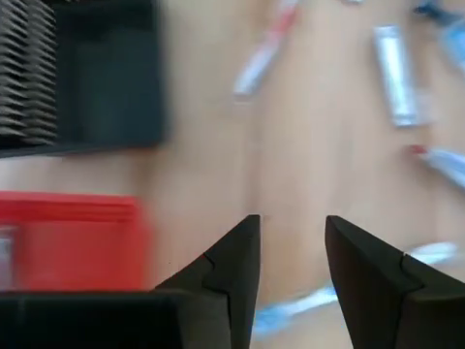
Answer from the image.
the toothbrush at (x=287, y=305) vertical misalignment, end effector frame (meters; use signs: + is up) = -0.10
